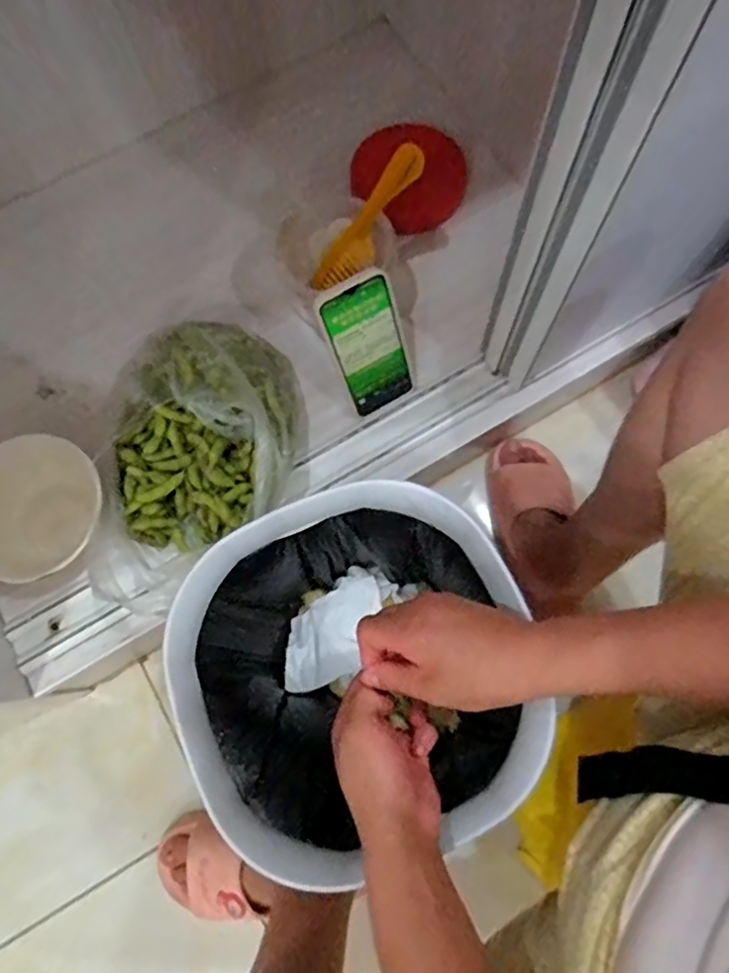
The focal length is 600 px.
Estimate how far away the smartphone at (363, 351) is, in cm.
62.2
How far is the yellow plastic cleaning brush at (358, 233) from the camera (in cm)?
61.7
